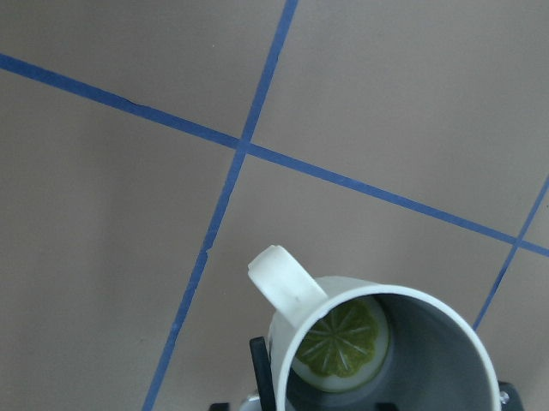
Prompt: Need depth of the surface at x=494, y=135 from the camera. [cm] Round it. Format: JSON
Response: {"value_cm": 45}

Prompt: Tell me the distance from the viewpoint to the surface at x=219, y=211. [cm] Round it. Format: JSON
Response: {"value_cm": 36}

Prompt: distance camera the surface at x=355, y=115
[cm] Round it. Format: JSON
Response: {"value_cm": 38}

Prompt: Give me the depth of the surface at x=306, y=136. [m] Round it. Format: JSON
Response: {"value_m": 0.37}

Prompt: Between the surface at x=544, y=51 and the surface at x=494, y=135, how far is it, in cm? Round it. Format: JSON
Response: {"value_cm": 10}

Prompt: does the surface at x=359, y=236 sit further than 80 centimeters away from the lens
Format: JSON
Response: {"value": false}

